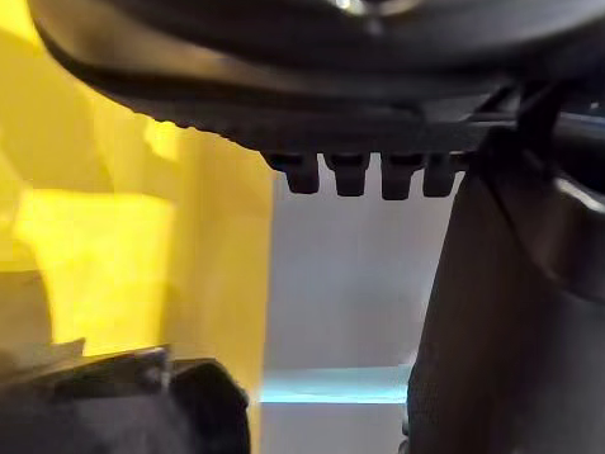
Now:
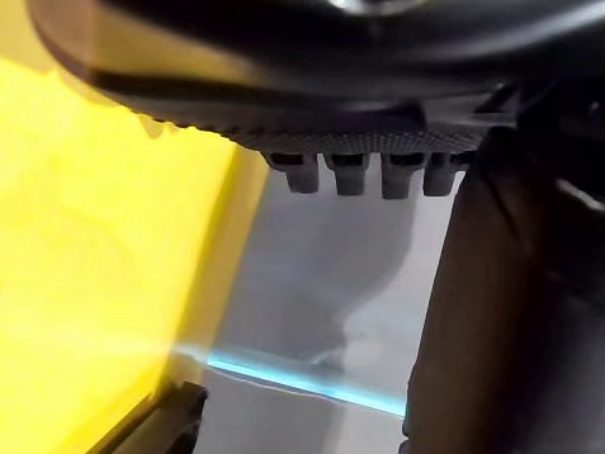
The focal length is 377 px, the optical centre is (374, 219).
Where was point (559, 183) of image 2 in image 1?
on the gripper
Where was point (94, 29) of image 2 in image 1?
moved
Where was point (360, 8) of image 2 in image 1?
moved
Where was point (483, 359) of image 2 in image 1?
on the gripper
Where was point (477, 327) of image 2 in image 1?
on the gripper
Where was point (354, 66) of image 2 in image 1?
on the gripper
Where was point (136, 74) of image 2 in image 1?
on the gripper
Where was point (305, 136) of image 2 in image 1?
on the gripper
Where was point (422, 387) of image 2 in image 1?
on the gripper
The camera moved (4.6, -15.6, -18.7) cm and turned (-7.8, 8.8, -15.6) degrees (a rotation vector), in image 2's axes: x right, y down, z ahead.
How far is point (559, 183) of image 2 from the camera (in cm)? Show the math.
Same point in image 1: it moves with the camera, so can't triangulate
Estimated depth ≈ 4.3 cm
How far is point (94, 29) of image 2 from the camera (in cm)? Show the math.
Same point in image 1: it moved, so can't triangulate
Estimated depth ≈ 4.7 cm
